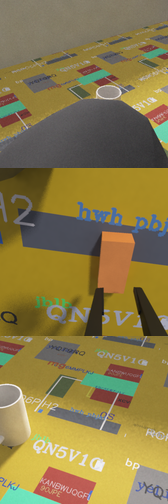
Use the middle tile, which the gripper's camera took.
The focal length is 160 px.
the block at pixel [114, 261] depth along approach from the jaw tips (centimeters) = 1.9
